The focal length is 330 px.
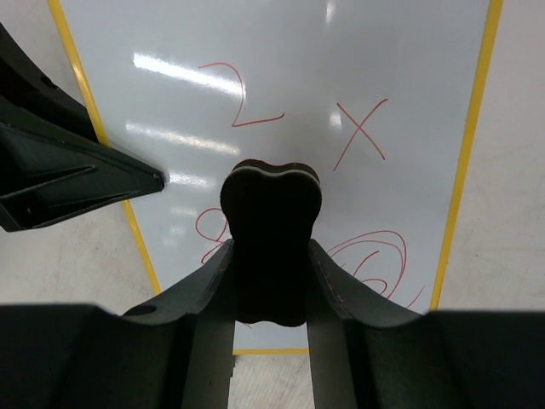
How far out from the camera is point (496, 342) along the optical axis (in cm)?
3.3

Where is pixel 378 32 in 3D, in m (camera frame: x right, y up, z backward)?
(0.054, 0.091, -0.171)

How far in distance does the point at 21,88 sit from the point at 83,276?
21.1 cm

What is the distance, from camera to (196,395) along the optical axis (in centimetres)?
7.5

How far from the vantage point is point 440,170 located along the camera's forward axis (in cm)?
20.8

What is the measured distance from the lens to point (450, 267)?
0.986 ft

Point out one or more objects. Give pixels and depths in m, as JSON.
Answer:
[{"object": "glossy white rectangular whiteboard", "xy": [298, 68], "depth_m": 0.179}, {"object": "spiral scribble", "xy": [375, 256], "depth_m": 0.241}]

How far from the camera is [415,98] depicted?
0.187 metres

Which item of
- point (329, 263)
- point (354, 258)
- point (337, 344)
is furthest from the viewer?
point (354, 258)

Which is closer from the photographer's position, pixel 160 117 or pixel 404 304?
pixel 160 117

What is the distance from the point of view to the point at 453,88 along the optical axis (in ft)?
0.603

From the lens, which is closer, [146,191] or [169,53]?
[169,53]

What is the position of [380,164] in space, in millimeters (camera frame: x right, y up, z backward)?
(66, 28, -206)

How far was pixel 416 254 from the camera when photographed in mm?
241

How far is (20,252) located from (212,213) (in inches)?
10.21

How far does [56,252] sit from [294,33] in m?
0.321

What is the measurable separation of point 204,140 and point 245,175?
7.8cm

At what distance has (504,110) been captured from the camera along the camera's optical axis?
31.4 cm
